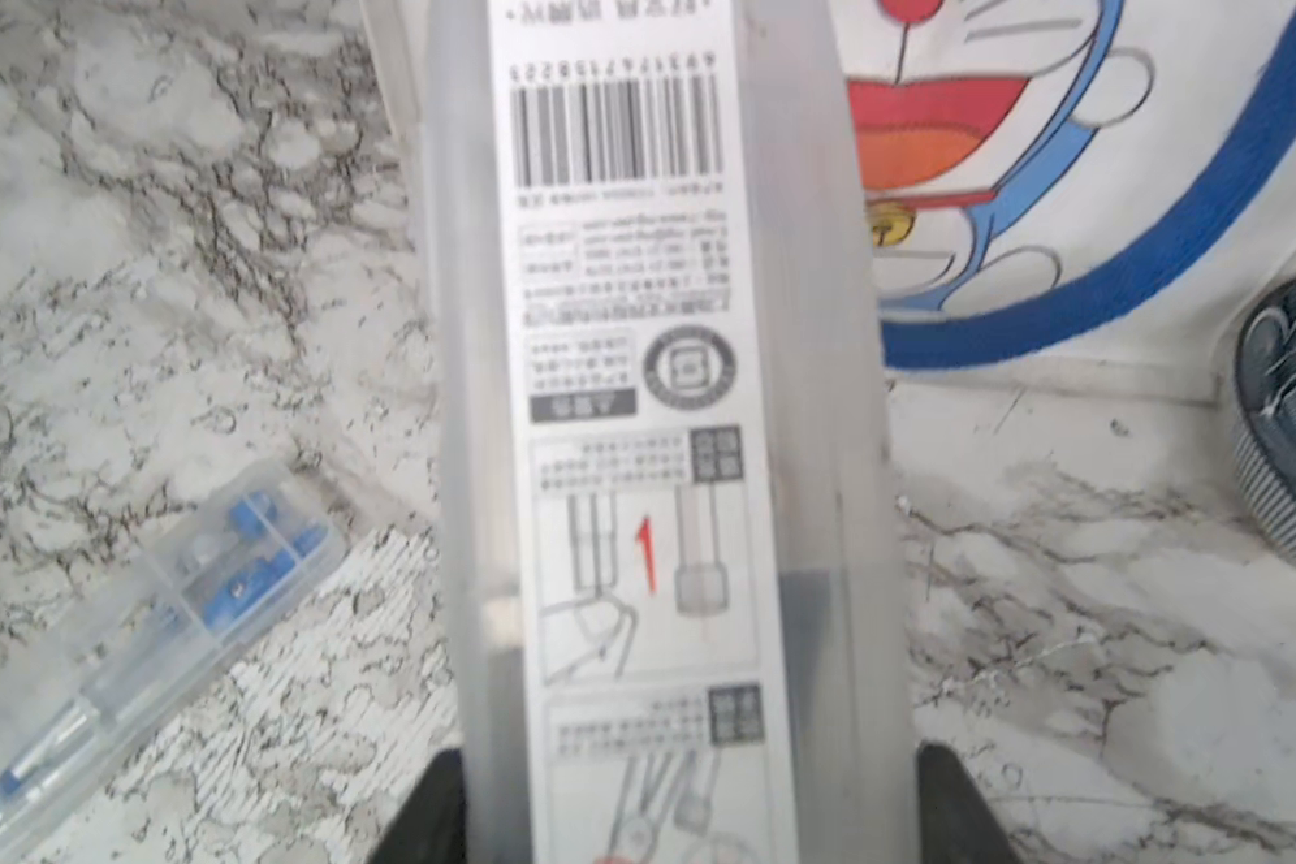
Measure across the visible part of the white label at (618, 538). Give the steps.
Real size ≈ 2.1 cm
Edges: (520, 546), (772, 528)
Size in pixels = √((772 − 520)² + (546 − 528)²) = 253 px
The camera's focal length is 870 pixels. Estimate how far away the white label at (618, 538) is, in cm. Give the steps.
Distance = focal length × real size / size in pixels = 870 × 2.1 / 253 = 7.2 cm
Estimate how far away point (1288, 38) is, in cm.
18.8
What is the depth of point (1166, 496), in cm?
31.3
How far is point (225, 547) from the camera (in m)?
0.280
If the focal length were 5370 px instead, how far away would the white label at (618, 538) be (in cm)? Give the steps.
Distance = focal length × real size / size in pixels = 5370 × 2.1 / 253 = 44.6 cm
